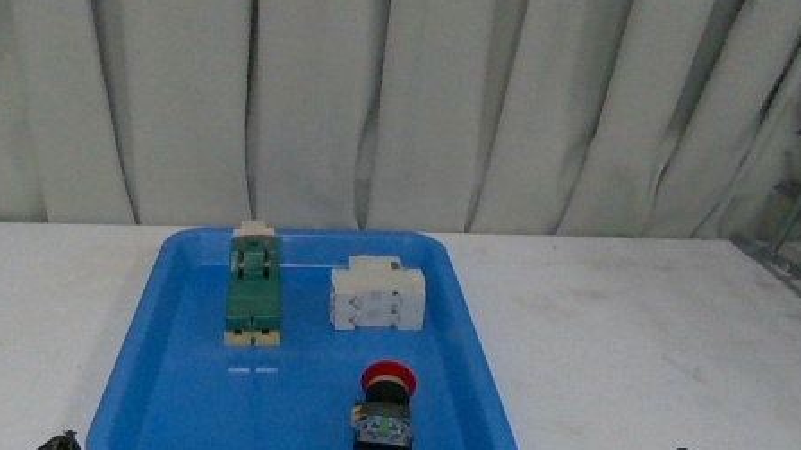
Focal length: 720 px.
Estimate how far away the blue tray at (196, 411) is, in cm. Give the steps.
True size: about 26.1 cm
Opposite edges: (119, 355), (486, 363)
Size in the image = sqrt((486 - 119)^2 + (363 - 355)^2) = 367 px
Distance from the camera = focal length * true size / size in the image = 720 * 26.1 / 367 = 51.2 cm
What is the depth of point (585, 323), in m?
0.614
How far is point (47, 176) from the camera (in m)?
0.714
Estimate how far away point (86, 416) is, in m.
0.500
